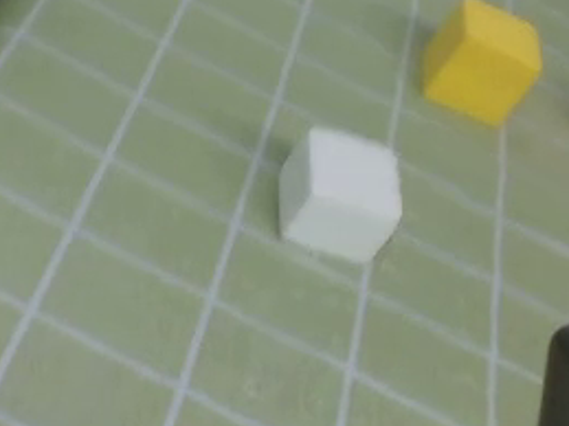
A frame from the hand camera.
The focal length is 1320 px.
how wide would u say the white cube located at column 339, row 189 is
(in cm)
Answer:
4.6 cm
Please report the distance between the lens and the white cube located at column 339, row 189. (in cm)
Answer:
45.5 cm
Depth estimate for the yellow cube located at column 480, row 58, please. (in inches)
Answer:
22.5 in
